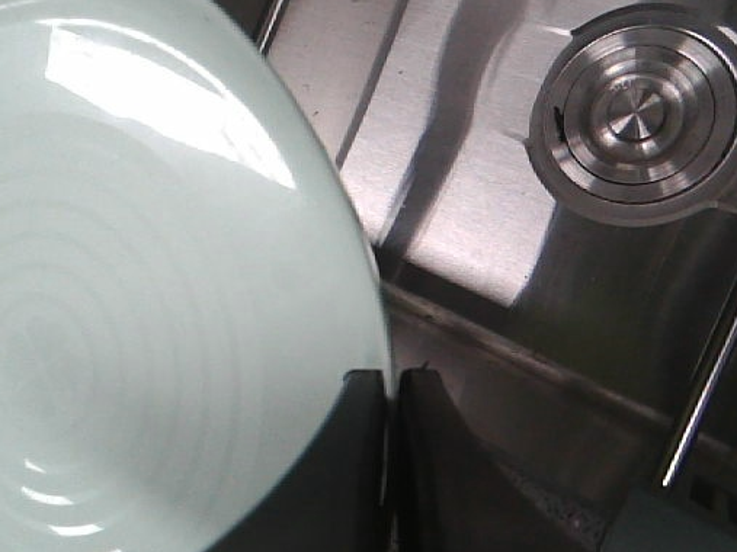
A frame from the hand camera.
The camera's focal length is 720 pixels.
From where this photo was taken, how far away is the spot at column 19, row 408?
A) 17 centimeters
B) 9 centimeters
A) 17 centimeters
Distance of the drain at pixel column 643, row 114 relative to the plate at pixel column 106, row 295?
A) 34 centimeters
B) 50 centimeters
A) 34 centimeters
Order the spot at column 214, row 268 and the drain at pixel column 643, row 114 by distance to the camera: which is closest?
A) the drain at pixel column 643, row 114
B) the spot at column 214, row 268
B) the spot at column 214, row 268
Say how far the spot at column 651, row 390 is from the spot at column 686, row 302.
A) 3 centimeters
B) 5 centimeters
B) 5 centimeters
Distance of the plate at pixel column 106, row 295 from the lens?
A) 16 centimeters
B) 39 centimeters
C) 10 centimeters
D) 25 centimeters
A) 16 centimeters
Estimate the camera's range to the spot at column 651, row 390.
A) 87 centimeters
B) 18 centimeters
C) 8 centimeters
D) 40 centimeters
D) 40 centimeters
